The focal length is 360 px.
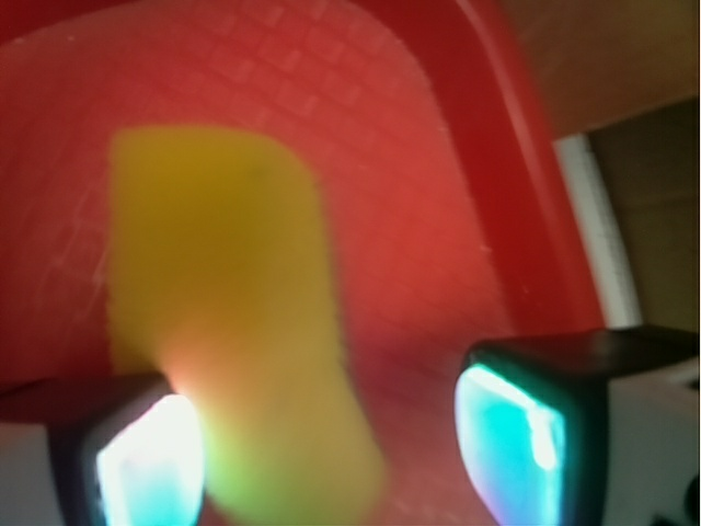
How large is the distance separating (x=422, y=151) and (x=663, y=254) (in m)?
0.085

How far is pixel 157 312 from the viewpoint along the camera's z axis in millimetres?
81

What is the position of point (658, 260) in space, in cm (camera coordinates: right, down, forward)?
(10.4, -0.3, 10.7)

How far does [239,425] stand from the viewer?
8.3cm

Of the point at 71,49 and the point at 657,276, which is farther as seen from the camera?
the point at 657,276

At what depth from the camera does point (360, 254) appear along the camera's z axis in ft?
0.300

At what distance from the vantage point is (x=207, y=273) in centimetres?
8.3

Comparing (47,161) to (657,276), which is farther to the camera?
(657,276)

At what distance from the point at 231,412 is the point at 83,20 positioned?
0.328 feet

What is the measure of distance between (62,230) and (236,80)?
0.053 metres

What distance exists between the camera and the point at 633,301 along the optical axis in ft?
0.385

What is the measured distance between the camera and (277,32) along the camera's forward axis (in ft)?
0.291

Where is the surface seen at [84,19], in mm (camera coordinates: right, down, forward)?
(-60, -60, 79)

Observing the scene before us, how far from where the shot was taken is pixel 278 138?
89mm

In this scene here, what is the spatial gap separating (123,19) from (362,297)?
9.0 centimetres

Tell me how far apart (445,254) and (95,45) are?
0.331 ft

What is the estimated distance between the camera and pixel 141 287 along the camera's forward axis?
0.263 feet

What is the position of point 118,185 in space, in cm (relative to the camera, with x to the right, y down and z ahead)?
(-4.9, -1.9, 8.0)

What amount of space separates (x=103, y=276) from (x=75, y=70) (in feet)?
0.161

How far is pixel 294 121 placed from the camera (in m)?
0.090
